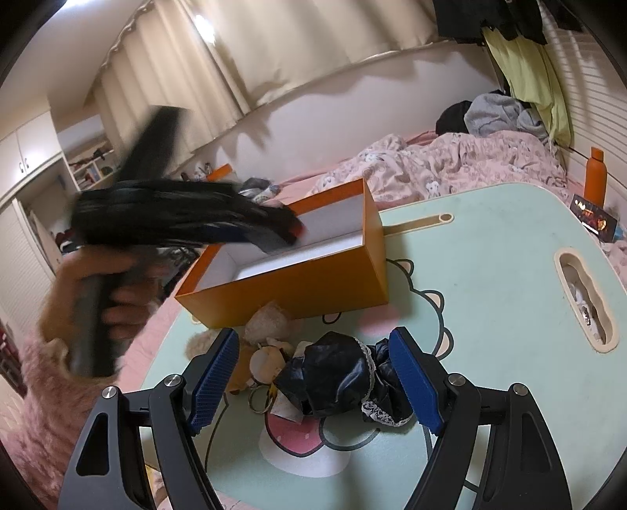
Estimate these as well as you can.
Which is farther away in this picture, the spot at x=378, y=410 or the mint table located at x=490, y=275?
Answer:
The mint table located at x=490, y=275
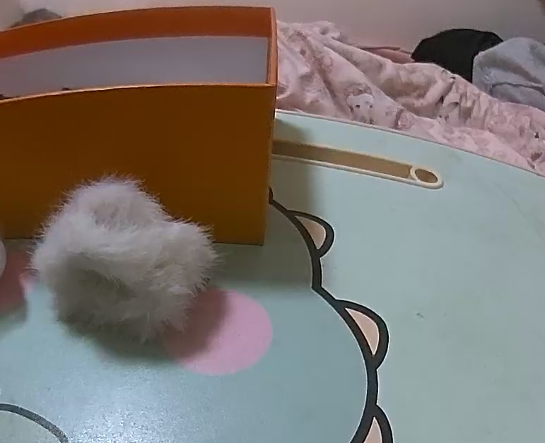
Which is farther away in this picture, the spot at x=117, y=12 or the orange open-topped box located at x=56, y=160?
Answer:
The spot at x=117, y=12
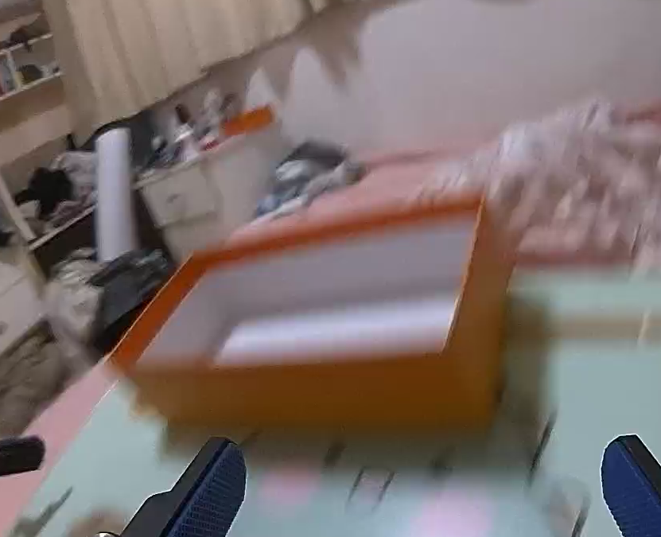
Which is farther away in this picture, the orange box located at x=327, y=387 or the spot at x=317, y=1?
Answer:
The spot at x=317, y=1
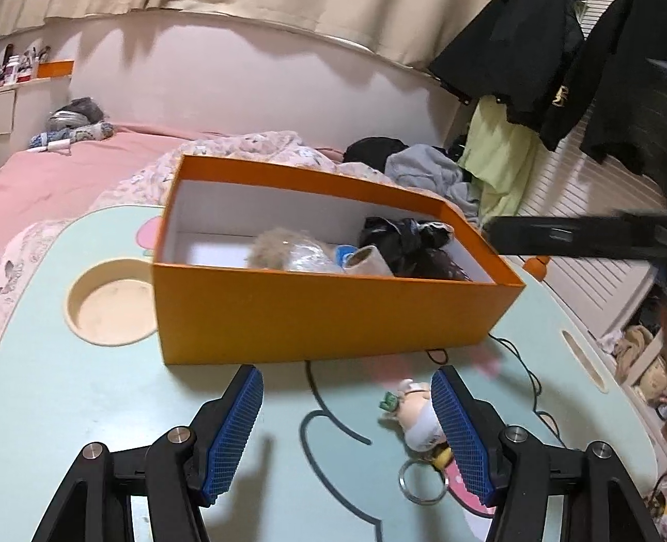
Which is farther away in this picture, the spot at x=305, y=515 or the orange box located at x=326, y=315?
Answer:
The orange box located at x=326, y=315
